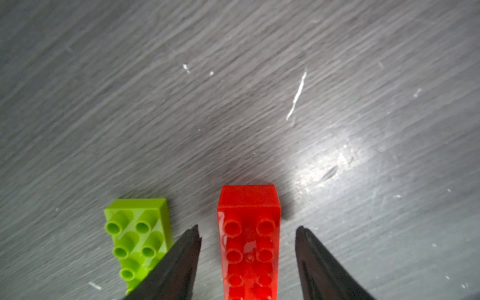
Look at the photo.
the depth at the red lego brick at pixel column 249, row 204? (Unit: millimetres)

About 82 mm

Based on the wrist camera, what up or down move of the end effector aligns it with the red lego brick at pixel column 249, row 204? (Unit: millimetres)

Up: 27 mm

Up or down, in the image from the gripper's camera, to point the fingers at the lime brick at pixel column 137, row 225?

Up

